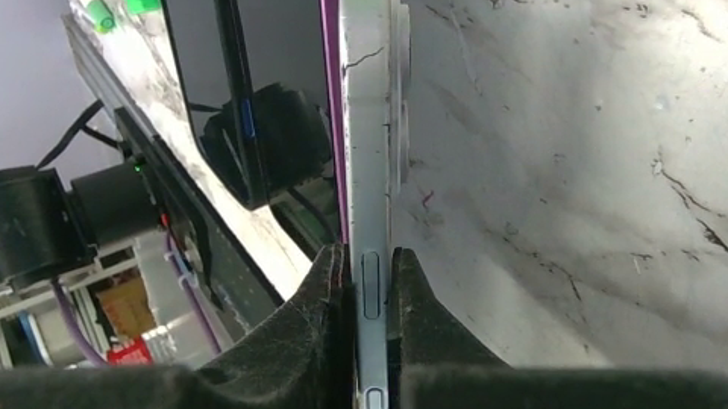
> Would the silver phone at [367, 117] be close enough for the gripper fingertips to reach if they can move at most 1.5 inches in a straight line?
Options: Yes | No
No
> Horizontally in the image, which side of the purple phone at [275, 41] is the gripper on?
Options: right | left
right
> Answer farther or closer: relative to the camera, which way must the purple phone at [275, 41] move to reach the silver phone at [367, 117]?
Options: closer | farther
closer
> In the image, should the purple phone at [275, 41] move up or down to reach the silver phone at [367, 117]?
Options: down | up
down
